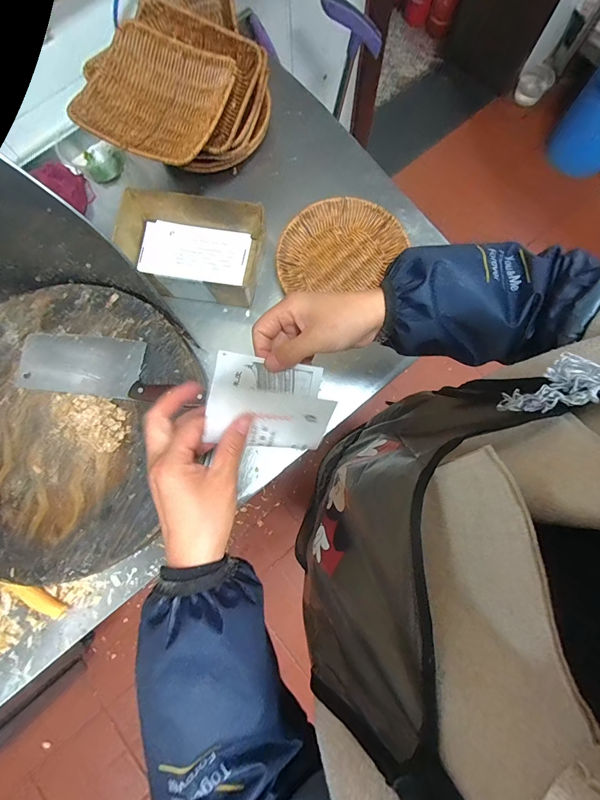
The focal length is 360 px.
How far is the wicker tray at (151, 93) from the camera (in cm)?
52.9
